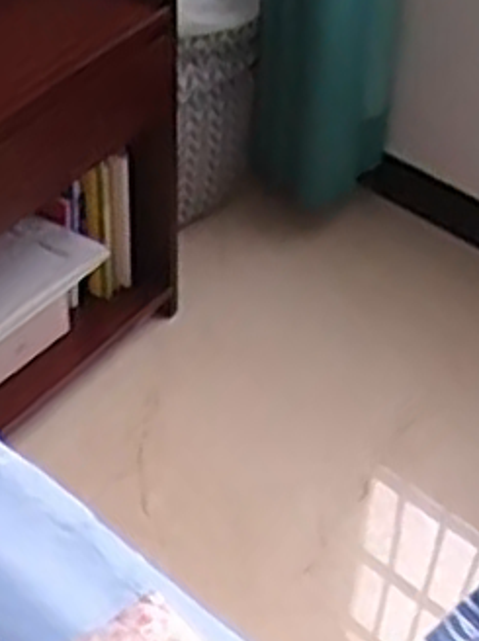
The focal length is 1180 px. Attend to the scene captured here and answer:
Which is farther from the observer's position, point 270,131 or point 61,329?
point 270,131

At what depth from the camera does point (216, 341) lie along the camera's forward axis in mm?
2046

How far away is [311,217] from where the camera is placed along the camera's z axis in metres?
2.133

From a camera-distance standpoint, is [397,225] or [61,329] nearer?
[61,329]

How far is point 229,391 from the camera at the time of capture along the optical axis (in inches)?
79.45

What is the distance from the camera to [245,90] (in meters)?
2.045

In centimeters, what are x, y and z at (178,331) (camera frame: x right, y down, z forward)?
(-10.2, 1.9, 199.0)

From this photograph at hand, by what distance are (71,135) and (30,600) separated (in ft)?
2.969

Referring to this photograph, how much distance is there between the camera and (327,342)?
6.734 ft

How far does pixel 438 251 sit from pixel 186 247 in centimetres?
44.2

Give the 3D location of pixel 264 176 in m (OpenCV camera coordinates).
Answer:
(0.042, -0.247, 2.122)

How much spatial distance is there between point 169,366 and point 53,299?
21.3cm

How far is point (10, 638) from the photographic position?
1.011 m

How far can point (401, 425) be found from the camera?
6.557 feet

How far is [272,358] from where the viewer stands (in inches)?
80.66

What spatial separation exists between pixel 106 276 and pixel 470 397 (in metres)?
0.618

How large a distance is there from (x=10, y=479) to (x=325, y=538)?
2.443ft

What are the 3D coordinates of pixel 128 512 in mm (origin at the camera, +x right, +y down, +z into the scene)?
(-168, 289, 1759)

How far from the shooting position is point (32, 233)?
180.9 centimetres

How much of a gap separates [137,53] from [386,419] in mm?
722
